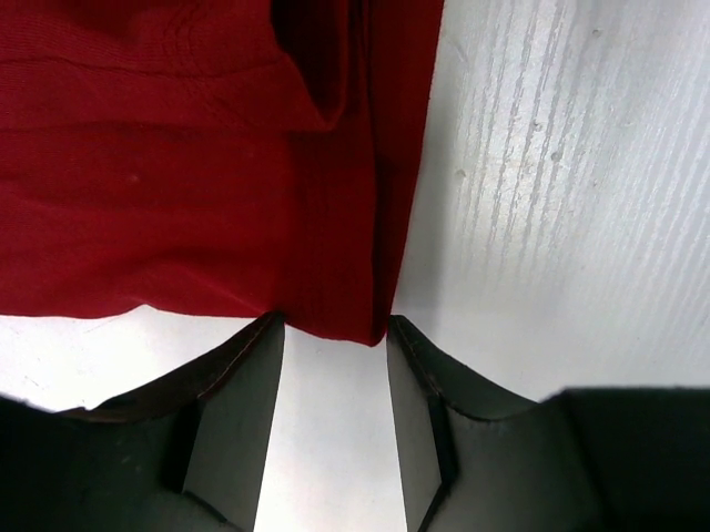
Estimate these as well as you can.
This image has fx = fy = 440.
**Question:** Point to a dark red t-shirt.
**Answer:** (166, 166)

